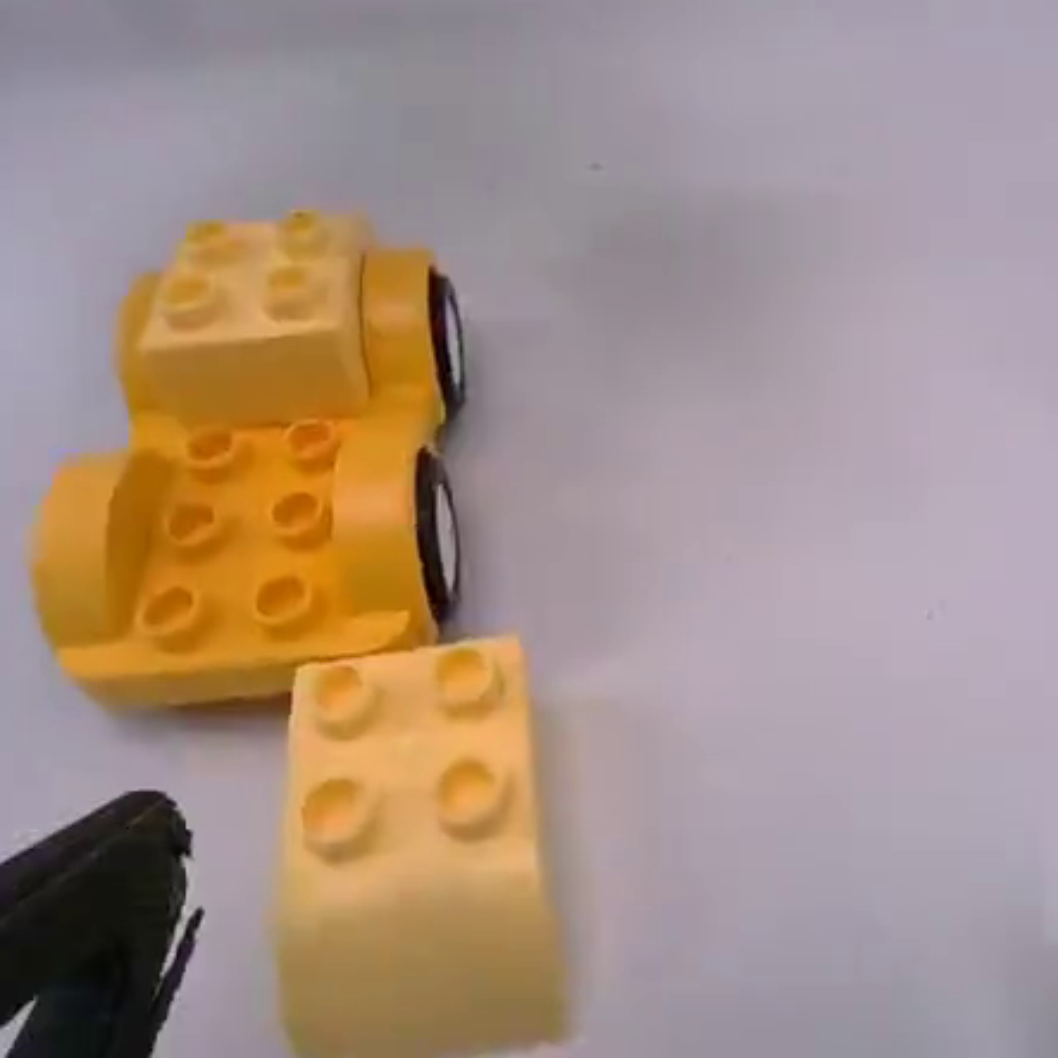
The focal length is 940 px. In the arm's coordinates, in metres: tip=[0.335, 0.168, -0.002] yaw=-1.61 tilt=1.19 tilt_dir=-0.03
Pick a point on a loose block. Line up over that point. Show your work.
Loose block: pixel (422, 892)
Where the gripper would land: (641, 959)
Offset right in the picture ≈ -0.026 m
Offset up in the picture ≈ 0.003 m
Picture right, in the arm's axes = (cos(yaw), sin(yaw)) = (cos(-1.61), sin(-1.61)) = (-0.039, -0.999)
Picture up, in the arm's axes = (-sin(yaw), cos(yaw)) = (0.999, -0.039)
Move = offset right · picture right + offset up · picture up = -0.026 · (-0.039, -0.999) + 0.003 · (0.999, -0.039) = (0.004, 0.026) m
New position = tip + move = (0.335, 0.168) + (0.004, 0.026) = (0.339, 0.194) m
Distance to move = √(0.004² + 0.026²) = 0.026 m
Lined up already (within 0.02 m)? 0.026 ≥ 0.02, so no
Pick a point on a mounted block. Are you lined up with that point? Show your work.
Mounted block: pixel (256, 349)
Where the gripper would land: (641, 959)
Offset right in the picture ≈ -0.061 m
Offset up in the picture ≈ 0.083 m
Picture right, in the arm's axes = (cos(yaw), sin(yaw)) = (cos(-1.61), sin(-1.61)) = (-0.039, -0.999)
Picture up, in the arm's axes = (-sin(yaw), cos(yaw)) = (0.999, -0.039)
Move = offset right · picture right + offset up · picture up = -0.061 · (-0.039, -0.999) + 0.083 · (0.999, -0.039) = (0.085, 0.058) m
New position = tip + move = (0.335, 0.168) + (0.085, 0.058) = (0.420, 0.226) m
Distance to move = √(0.085² + 0.058²) = 0.103 m
Lined up (within 0.02 m)? 0.103 ≥ 0.02, so no
